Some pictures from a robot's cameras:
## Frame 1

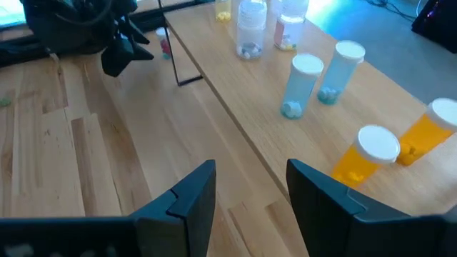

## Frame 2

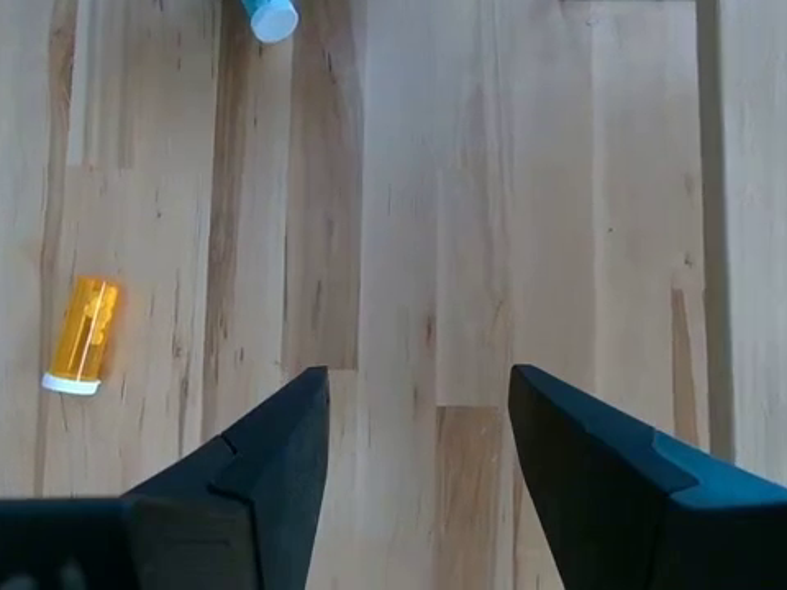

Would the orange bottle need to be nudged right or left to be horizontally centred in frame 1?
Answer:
Left
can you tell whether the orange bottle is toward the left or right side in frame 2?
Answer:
Left
